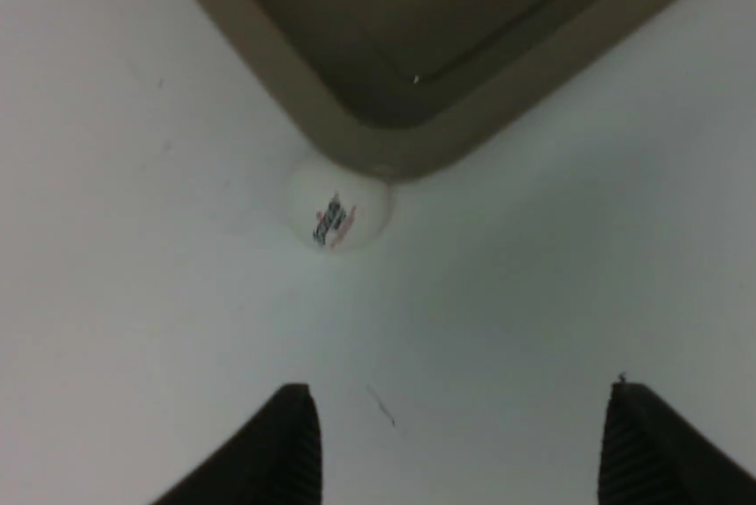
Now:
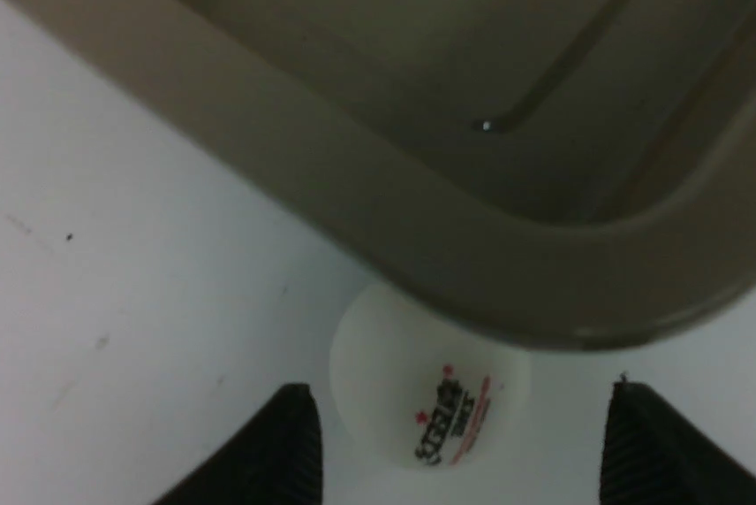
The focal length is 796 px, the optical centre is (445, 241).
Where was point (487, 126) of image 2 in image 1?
[418, 80]
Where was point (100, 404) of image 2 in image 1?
[159, 180]
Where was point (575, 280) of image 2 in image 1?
[373, 151]
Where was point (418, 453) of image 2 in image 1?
[314, 234]
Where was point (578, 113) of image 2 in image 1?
[474, 86]
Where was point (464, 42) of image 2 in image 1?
[421, 24]
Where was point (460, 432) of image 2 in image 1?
[336, 228]
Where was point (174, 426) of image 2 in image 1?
[196, 202]
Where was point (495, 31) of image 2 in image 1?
[443, 23]
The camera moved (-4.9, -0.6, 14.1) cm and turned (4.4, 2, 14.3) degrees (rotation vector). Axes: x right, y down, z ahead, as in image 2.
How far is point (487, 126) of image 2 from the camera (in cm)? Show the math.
Match in image 1: (418, 80)
Lens distortion: small
With the camera's turn undone = (418, 80) rotated by (-4.4, -2, -14.3) degrees = (360, 157)
Parallax in x = 360 - 487 = -127 px
Pixels from centre = 360 - 445 = -85 px
Depth = (focal length * move right - pixels from centre * move ahead) / parallax = (796 * (-4.9) - (-85) * 14.1) / (-127) = (-3900.4 - (-1198.5)) / (-127) = -2701.9 / (-127) = 21.3 cm
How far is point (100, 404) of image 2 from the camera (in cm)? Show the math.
Match in image 1: (159, 180)
Lens distortion: small
With the camera's turn undone = (159, 180) rotated by (-4.4, -2, -14.3) degrees = (129, 317)
Parallax in y = 317 - 404 = -87 px
Pixels from centre = 317 - 241 = 76 px
Depth = (focal length * move down - pixels from centre * move ahead) / parallax = (796 * (-0.6) - 76 * 14.1) / (-87) = (-477.6 - 1071.6) / (-87) = -1549.2 / (-87) = 17.8 cm
